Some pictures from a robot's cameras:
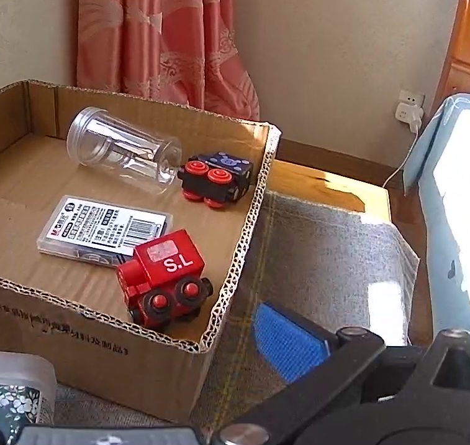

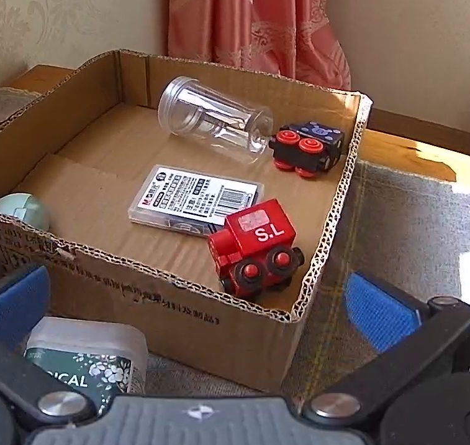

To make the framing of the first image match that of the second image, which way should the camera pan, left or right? left
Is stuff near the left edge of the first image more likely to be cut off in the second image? no
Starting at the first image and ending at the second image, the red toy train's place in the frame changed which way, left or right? right
